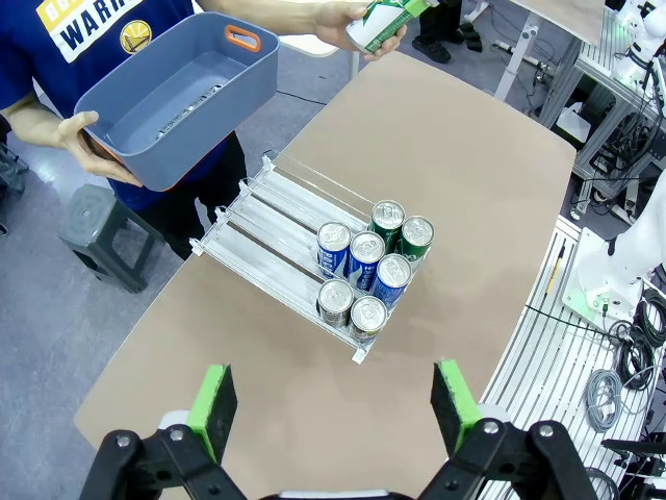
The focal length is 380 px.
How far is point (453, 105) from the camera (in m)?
0.85
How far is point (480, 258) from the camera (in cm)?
69.8
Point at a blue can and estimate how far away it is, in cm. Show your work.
Position in the image: (393, 270)
Edges: (377, 273), (405, 287)
Apparent size = √((405 - 377)² + (287 - 273)²) = 31 px
Actual size ≈ 4.5 cm
Depth = focal length × actual size / apparent size = 380 × 4.5 / 31 = 55.2 cm
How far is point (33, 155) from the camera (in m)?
1.90
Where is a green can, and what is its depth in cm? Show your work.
Position in the image: (387, 219)
Edges: (371, 222), (400, 230)
Apparent size = √((400 - 371)² + (230 - 222)²) = 30 px
Actual size ≈ 4.6 cm
Depth = focal length × actual size / apparent size = 380 × 4.6 / 30 = 58.3 cm
